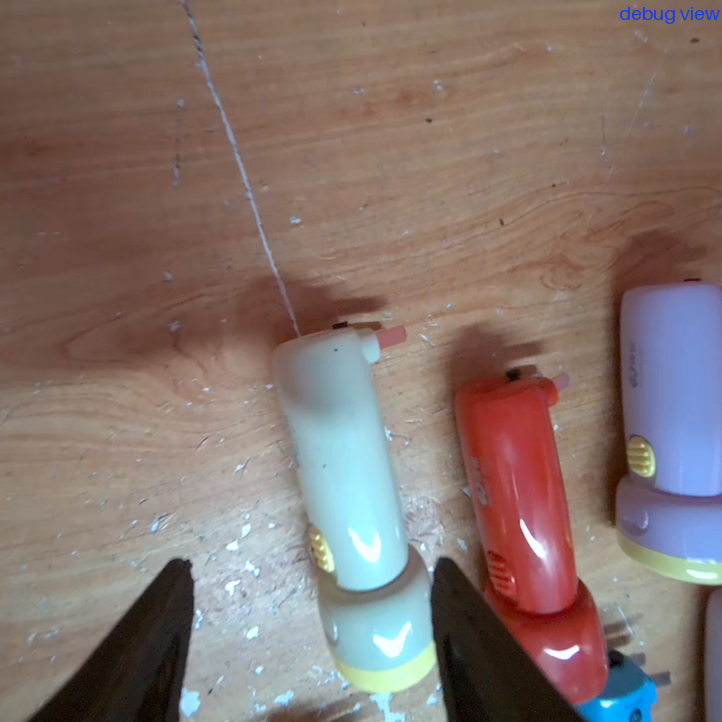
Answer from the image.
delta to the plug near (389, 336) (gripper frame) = Right by 1.3 inches; up by 0.7 inches; forward by 3.5 inches.
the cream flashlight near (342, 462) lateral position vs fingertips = Right by 0.5 inches.
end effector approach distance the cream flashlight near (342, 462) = 1.9 inches.
